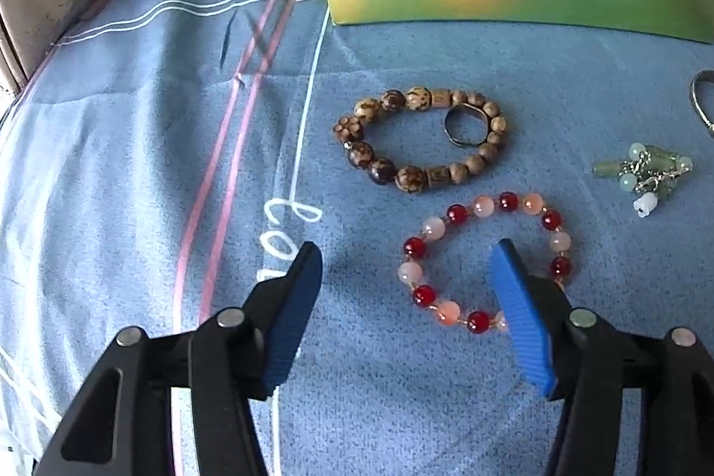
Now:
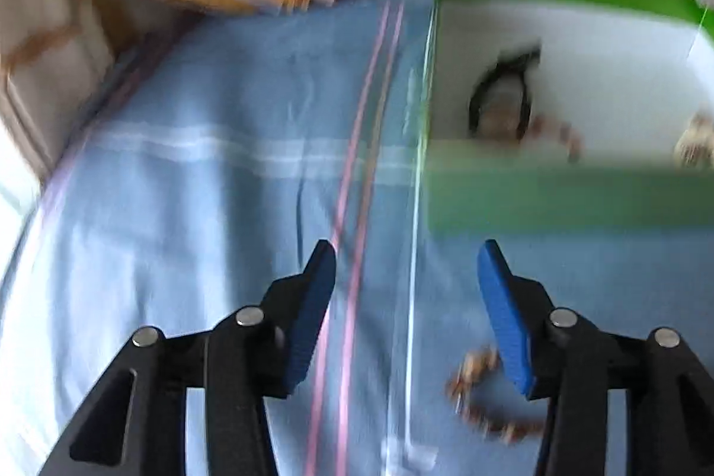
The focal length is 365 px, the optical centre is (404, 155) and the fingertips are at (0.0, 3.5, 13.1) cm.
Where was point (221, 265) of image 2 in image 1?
[155, 83]
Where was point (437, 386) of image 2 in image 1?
[328, 134]
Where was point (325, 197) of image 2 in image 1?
[251, 18]
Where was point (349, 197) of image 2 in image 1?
[271, 14]
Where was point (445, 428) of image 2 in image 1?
[334, 180]
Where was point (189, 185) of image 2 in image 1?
[140, 40]
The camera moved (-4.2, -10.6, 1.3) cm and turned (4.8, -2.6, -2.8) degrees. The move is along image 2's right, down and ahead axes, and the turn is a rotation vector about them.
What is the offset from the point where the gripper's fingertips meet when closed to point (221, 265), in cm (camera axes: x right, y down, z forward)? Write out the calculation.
In image 1: (155, 83)
Lens distortion: too large to triangulate
Depth by eye: about 19.1 cm
Right of the camera: about -10.9 cm
Down from the camera: about 6.5 cm
From the fingertips = (right, down, depth) - fingertips = (-10.9, 6.5, 19.1) - (0.0, 3.5, 13.1) = (-10.9, 3.0, 6.0) cm
Between the fingers? no
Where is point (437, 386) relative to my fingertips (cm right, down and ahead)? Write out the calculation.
In image 1: (328, 134)
Lens distortion: too large to triangulate
Depth by eye: about 14.8 cm
Right of the camera: about 1.6 cm
Down from the camera: about 11.0 cm
From the fingertips = (right, down, depth) - fingertips = (1.6, 11.0, 14.8) - (0.0, 3.5, 13.1) = (1.6, 7.5, 1.7) cm
Between the fingers? no
